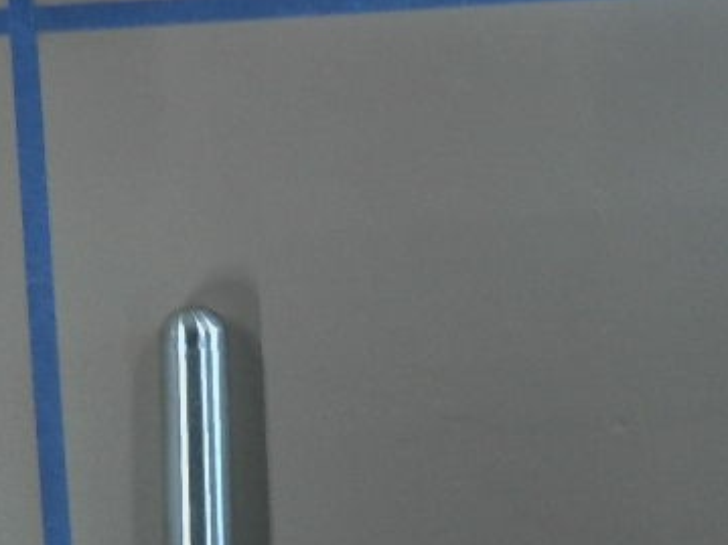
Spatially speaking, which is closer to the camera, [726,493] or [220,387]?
[220,387]

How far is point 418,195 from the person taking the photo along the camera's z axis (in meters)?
0.341

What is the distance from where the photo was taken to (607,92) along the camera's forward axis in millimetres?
343

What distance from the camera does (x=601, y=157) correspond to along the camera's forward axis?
0.344 meters

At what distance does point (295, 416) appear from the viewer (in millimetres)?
341

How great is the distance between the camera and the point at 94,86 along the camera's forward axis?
0.332 m

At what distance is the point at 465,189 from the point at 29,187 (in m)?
0.157

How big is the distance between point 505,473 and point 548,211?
0.095 metres

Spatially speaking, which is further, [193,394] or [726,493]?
[726,493]

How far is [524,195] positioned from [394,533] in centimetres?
13.0

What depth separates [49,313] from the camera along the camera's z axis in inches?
13.16

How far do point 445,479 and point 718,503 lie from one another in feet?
0.325

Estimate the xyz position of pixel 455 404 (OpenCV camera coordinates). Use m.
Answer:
(0.033, 0.047, 0.345)

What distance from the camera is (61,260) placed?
0.334 m

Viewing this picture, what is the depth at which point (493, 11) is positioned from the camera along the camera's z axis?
33.9 cm

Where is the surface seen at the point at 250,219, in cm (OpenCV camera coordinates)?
(-4.1, -1.9, 33.7)

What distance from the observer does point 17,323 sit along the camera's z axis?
334mm

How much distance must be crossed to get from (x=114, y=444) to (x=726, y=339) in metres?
0.223

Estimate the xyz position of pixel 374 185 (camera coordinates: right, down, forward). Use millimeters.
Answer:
(4, -31, 339)
